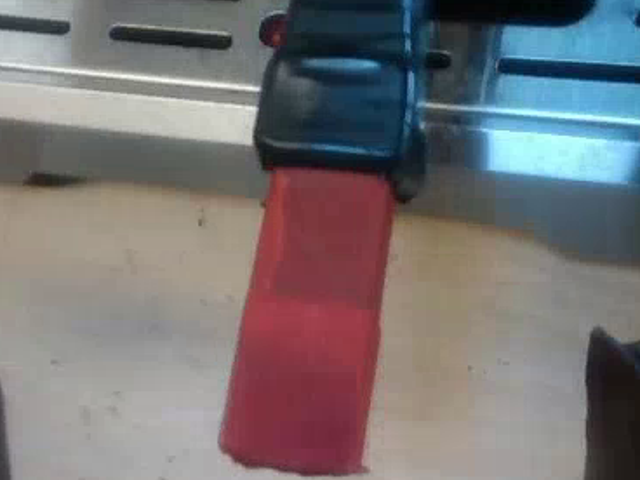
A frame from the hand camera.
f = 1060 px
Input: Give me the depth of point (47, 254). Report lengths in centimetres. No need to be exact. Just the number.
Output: 34
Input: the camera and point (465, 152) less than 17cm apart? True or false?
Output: false
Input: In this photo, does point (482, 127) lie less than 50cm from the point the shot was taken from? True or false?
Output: true
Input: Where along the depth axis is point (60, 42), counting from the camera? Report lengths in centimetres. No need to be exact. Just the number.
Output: 30
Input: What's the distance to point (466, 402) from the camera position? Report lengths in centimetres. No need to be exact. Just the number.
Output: 31
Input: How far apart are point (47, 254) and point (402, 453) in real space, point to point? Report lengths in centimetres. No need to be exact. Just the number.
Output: 13
